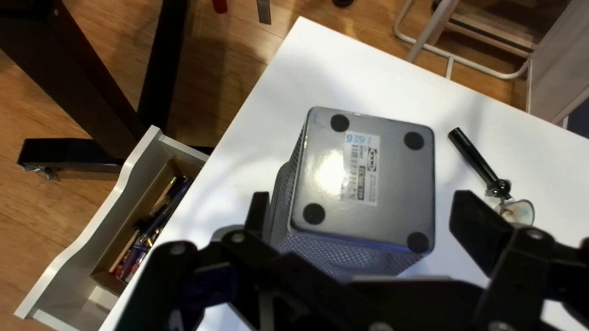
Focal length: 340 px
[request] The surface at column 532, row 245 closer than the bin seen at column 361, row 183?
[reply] Yes.
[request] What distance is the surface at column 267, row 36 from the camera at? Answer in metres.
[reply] 1.278 metres.
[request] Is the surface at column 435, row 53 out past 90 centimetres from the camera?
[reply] Yes.
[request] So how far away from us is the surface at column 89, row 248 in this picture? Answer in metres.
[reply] 0.524 metres.
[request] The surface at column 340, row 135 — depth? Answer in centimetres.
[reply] 17.6 centimetres.
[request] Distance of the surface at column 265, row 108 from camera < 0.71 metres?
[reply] Yes.
